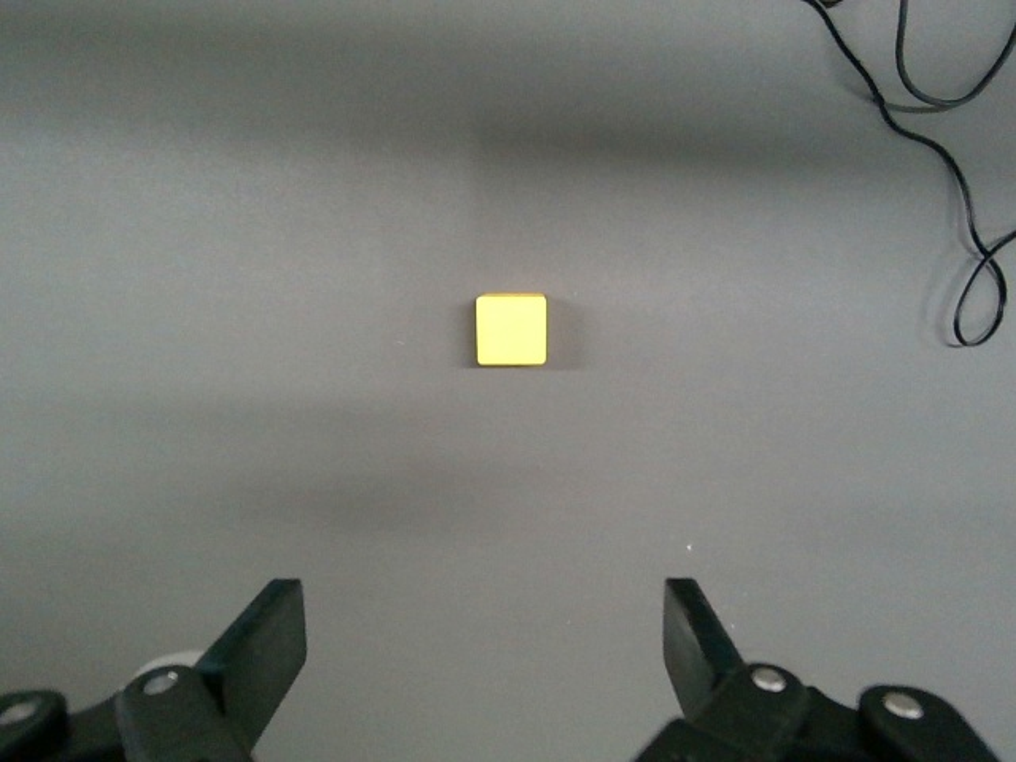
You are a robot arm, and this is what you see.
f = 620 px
the yellow block z-depth	45 cm
the yellow block est. width	5 cm
